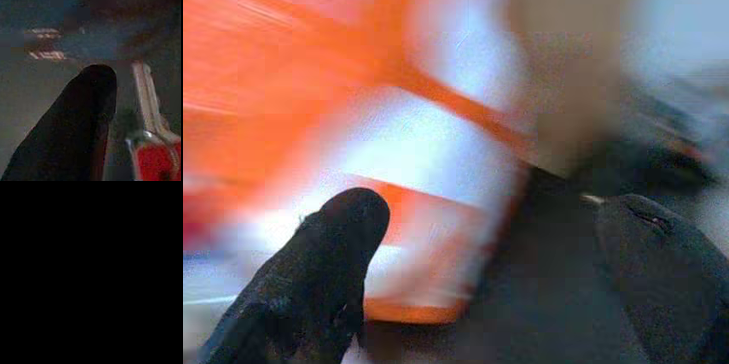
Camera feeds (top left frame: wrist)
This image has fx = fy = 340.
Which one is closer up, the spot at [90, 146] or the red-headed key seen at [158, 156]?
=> spot at [90, 146]
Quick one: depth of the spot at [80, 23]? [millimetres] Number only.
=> 169
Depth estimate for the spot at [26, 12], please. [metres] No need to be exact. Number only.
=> 0.18
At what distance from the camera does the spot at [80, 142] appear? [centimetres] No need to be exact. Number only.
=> 7
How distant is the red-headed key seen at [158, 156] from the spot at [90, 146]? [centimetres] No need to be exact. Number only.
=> 5
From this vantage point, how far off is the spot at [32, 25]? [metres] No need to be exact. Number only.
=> 0.17
